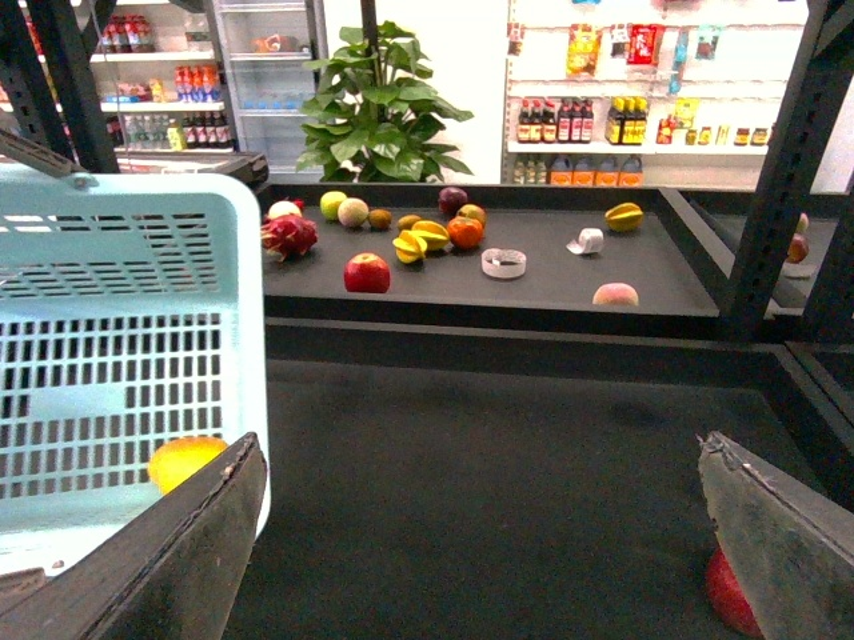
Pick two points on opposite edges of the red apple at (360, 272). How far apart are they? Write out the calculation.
Physical size ≈ 9.3 cm
Endpoints: (343, 272), (390, 272)
Apparent size = 390 - 343 = 47 px
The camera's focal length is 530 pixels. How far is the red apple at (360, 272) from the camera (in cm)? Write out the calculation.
Distance from the camera = focal length × physical size / apparent size = 530 × 9.3 / 47 = 104.9 cm
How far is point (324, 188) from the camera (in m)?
1.58
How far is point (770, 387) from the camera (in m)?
0.75
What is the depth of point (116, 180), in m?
0.37
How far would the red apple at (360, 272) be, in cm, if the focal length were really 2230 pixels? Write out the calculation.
Distance from the camera = focal length × physical size / apparent size = 2230 × 9.3 / 47 = 441.3 cm
